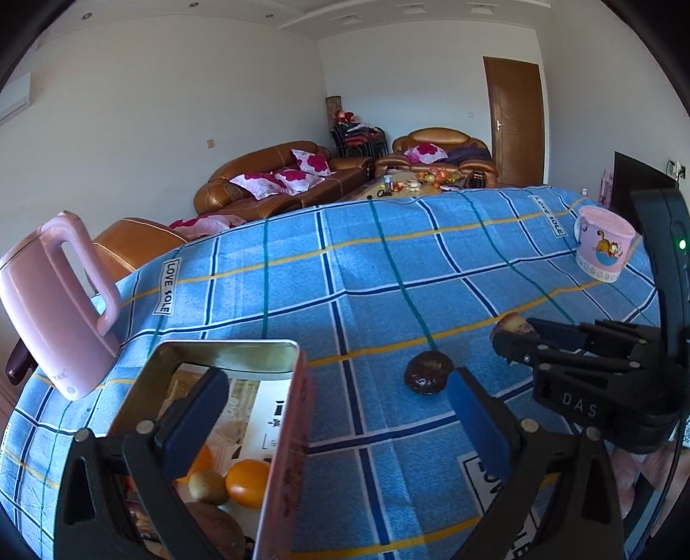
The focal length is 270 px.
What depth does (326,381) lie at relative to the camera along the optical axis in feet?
0.676

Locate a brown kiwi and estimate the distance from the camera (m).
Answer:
[208,487], 0.114 m

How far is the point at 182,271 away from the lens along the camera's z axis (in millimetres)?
333

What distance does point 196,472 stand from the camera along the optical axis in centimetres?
12.3

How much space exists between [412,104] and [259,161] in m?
2.531

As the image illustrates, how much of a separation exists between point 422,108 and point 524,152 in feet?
5.528

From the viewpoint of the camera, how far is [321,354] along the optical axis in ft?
0.753

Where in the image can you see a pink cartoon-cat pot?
(604,244)

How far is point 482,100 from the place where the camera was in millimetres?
2605

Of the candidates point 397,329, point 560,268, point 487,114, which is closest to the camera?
point 397,329

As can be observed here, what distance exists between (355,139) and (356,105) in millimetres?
831

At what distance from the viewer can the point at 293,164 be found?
8.893ft

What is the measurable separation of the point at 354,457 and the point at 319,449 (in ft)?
0.082

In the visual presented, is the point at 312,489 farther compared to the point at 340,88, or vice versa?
the point at 340,88

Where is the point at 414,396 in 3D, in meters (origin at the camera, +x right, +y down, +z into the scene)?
(0.057, 0.075, 0.181)

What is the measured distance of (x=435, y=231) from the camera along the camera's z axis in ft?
1.090

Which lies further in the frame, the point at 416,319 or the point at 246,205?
the point at 246,205

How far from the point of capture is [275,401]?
19.4 cm

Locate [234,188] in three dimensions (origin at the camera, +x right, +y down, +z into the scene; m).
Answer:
(-0.903, -0.927, 2.051)
